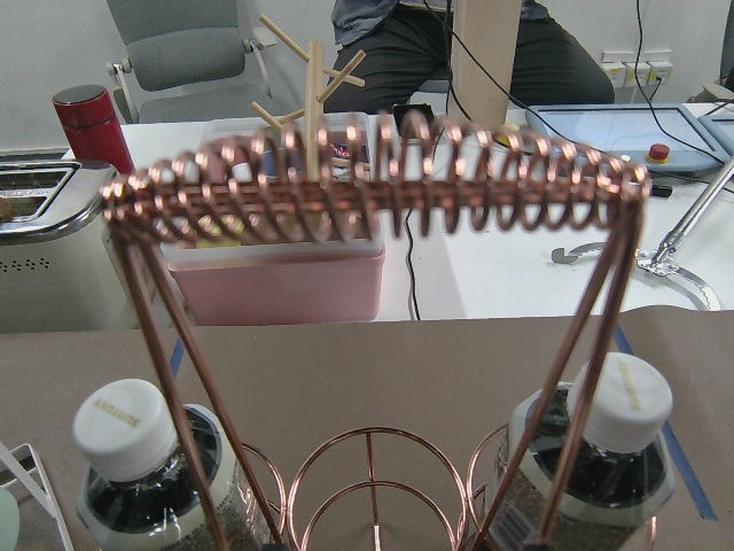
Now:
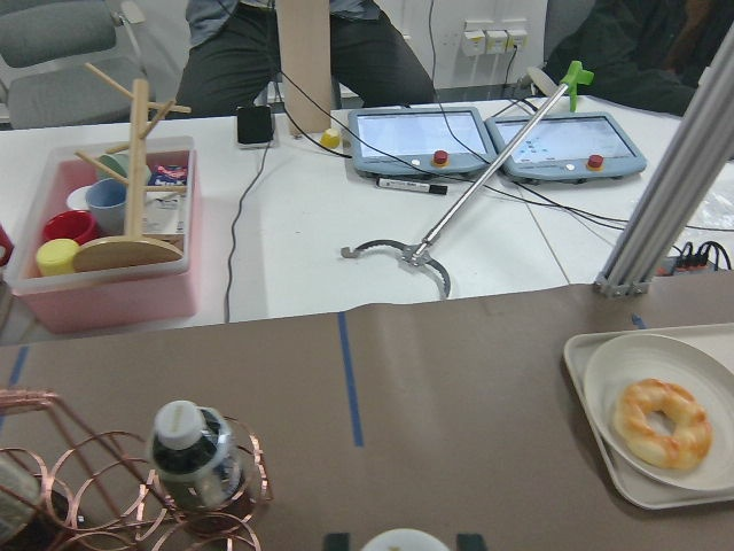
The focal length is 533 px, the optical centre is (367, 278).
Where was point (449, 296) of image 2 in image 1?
hidden
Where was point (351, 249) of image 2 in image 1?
[566, 252]
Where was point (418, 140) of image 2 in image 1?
[621, 136]
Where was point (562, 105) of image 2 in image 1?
out of view
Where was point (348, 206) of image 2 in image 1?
hidden
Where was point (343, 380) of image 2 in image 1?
hidden
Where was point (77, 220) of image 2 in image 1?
hidden
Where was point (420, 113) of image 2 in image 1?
[616, 109]
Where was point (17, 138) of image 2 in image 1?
[159, 130]
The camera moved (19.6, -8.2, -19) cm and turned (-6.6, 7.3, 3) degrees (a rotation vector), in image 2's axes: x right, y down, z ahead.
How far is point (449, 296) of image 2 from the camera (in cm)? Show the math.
In image 1: hidden, so can't triangulate
Depth by eye: about 86.6 cm
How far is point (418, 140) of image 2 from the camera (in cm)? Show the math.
In image 1: (621, 136)
Lens distortion: small
With the camera's turn undone = (621, 136) rotated by (6.6, -7.3, -3) degrees = (541, 65)
Disparity in x = 541 - 418 = 123 px
Pixels from centre = 541 - 367 = 174 px
Depth = (focal length * move right - pixels from centre * move ahead) / disparity = (533 * 19.6 - 174 * (-19)) / 123 = (10446.8 - (-3306)) / 123 = 13752.8 / 123 = 111.8 cm
